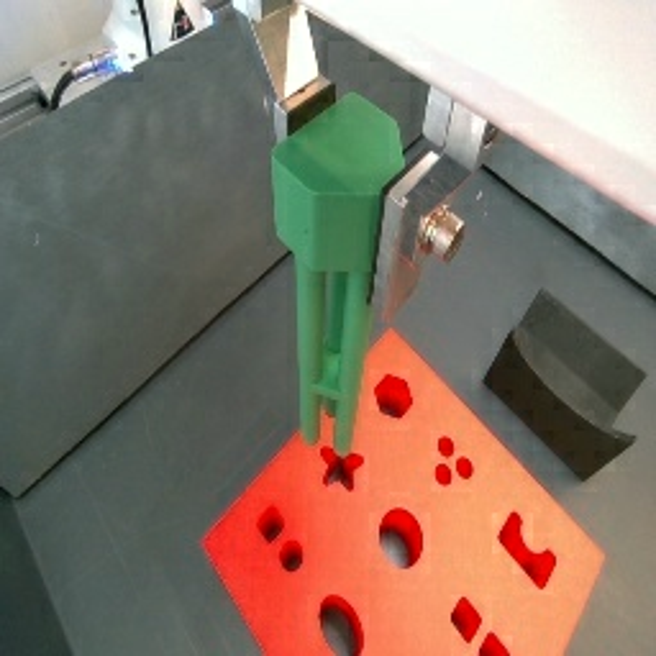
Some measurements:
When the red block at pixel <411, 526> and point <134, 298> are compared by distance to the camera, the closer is the red block at pixel <411, 526>.
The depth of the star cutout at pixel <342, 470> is 37.8 cm.
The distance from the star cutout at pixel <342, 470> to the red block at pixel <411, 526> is 7.3 cm.
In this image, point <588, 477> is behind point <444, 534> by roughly 6.6 cm.
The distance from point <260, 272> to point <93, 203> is 18.2 cm.
